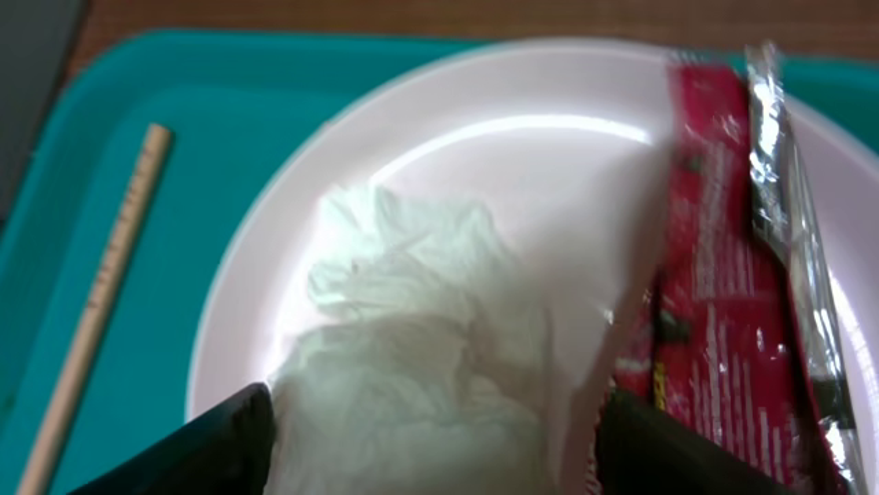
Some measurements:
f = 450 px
<question>If I wanted my jaws lined up with the wrapper located at [786, 224], how far would I slide sideways in centimetres?</question>
<answer>right by 7.1</answer>
<question>Compute the distance along the gripper's forward axis from the finger tips to the wrapper located at [786, 224]. (in centimetres) Leave out the unit.</question>
<answer>1.2</answer>
